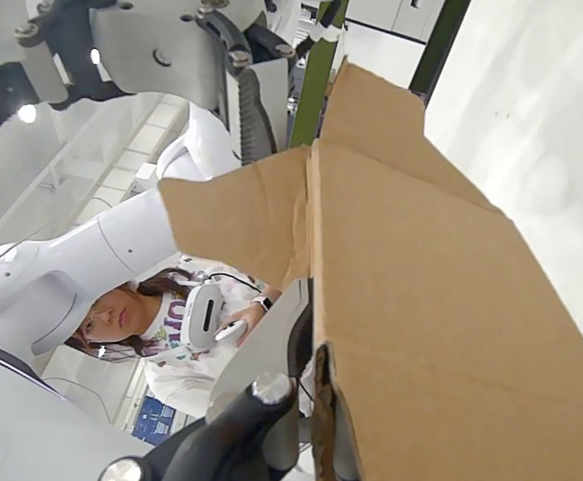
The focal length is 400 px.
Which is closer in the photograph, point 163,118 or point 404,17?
point 404,17

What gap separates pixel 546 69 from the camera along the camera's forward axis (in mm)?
276

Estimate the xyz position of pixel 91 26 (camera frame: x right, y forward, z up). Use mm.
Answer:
(-83, 176, 89)

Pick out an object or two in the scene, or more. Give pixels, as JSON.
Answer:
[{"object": "green metal rack", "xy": [447, 29]}]

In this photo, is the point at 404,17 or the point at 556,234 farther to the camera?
the point at 404,17

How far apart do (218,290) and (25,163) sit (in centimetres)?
510.8

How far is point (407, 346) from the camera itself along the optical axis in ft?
0.238

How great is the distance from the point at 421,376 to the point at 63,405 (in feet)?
1.514

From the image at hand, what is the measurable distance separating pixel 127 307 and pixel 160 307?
0.076 metres

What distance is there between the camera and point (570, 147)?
0.776 feet

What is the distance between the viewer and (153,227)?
517 mm

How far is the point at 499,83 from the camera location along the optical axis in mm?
347

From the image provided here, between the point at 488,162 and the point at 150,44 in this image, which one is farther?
the point at 488,162

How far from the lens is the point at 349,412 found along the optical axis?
0.195ft

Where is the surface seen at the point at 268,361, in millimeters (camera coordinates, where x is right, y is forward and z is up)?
(-6, 92, -28)

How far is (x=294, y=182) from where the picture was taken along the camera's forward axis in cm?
15.5

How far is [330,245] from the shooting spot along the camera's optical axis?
0.089 metres

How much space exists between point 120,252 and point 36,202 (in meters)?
5.470
